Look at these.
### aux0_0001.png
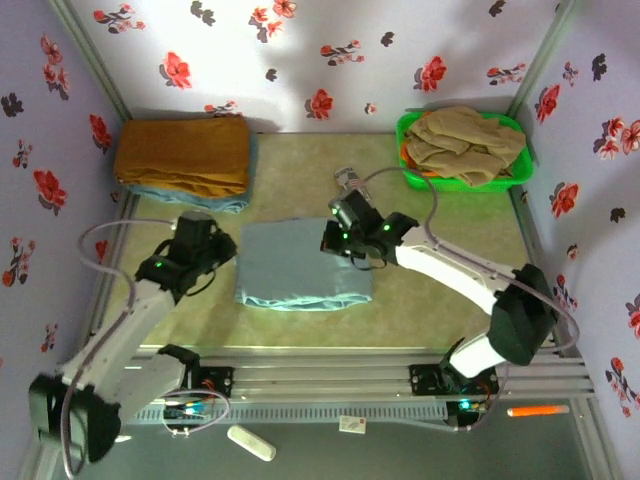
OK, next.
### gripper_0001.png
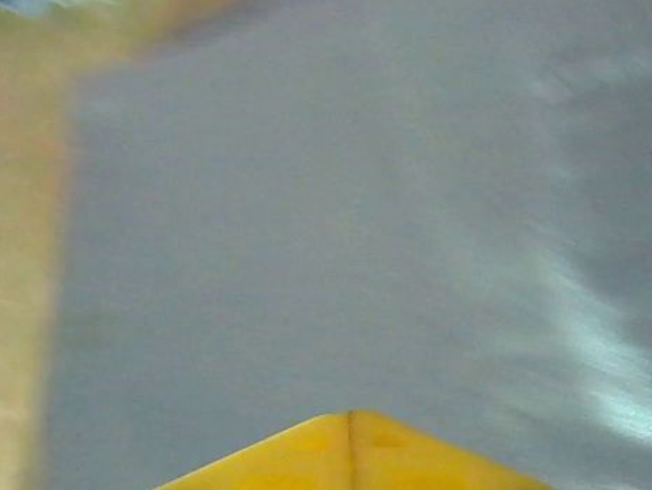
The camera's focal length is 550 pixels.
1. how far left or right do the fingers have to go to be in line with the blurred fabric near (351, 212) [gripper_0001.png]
right by 3 millimeters
